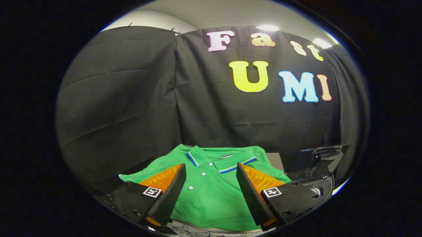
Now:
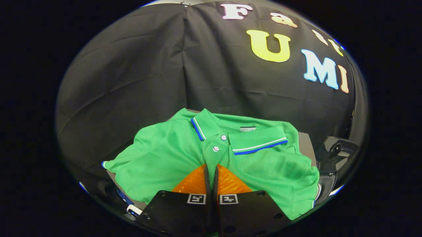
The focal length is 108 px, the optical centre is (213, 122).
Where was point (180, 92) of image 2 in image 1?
[175, 127]
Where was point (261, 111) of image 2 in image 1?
[248, 139]
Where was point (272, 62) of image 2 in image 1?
[252, 92]
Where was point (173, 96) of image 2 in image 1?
[169, 131]
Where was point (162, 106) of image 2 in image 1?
[160, 140]
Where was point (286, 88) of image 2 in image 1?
[267, 115]
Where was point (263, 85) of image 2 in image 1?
[247, 116]
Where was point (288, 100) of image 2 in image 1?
[271, 125]
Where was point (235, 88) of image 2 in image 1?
[222, 121]
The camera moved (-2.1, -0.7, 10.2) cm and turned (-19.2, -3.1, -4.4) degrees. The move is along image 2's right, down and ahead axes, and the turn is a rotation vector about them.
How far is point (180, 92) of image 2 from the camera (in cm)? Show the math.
In image 1: (175, 127)
Lens distortion: too large to triangulate
Depth ≈ 70.8 cm
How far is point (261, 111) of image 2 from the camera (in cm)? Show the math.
In image 1: (248, 139)
Lens distortion: small
Corrected for the turn = (248, 139) rotated by (19.2, 3.1, 4.4) degrees = (255, 105)
Parallax in x = 255 - 261 = -6 px, too small to triangulate
Depth ≈ 75.5 cm
